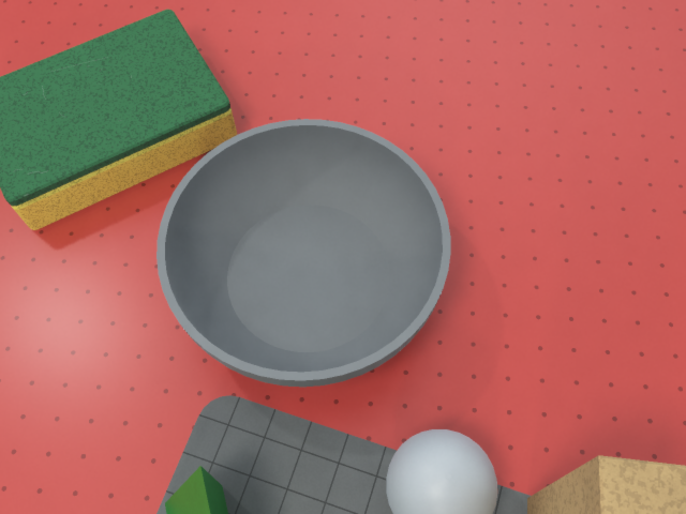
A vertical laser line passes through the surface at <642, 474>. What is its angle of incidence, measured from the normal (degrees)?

~0 deg

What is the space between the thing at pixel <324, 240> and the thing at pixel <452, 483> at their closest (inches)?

~1.2in

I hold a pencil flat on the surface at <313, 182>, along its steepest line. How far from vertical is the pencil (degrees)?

~45 deg

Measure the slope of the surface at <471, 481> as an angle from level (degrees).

~24 deg

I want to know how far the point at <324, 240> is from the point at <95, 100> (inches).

~5.2in

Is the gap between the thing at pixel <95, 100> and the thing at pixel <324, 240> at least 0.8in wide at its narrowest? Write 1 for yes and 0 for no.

1

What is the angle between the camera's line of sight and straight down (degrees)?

~26 deg

